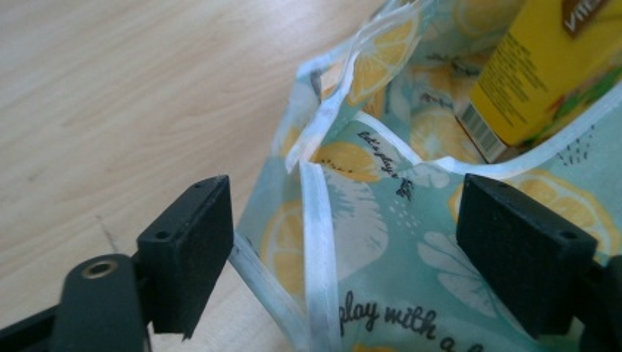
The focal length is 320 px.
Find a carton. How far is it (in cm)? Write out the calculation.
Position in the image: (544, 66)
Edge pixels: (511, 26), (574, 107)
Size in pixels = √((574 − 511)² + (107 − 26)²) = 103 px
Physical size ≈ 4.7 cm
Distance from the camera = focal length × physical size ÷ size in pixels = 320 × 4.7 ÷ 103 = 14.6 cm
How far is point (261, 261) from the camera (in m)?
0.090
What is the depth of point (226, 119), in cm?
22.0
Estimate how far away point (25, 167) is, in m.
0.210
